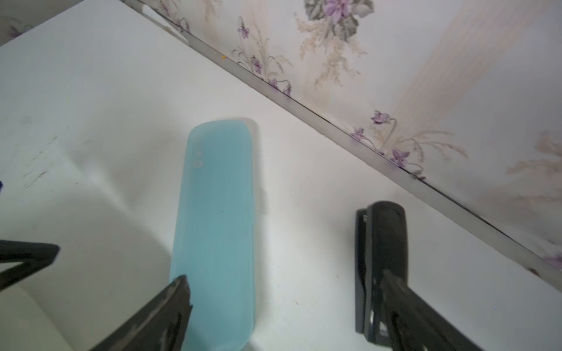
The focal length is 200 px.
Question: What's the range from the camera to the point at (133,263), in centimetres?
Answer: 19.7 cm

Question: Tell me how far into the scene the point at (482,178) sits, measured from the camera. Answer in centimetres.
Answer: 20.2 cm

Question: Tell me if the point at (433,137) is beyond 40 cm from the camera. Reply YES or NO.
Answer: NO

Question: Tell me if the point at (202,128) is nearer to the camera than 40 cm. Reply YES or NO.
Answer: YES

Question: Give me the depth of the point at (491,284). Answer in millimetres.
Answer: 184 mm

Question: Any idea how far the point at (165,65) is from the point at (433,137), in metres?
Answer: 0.385 m

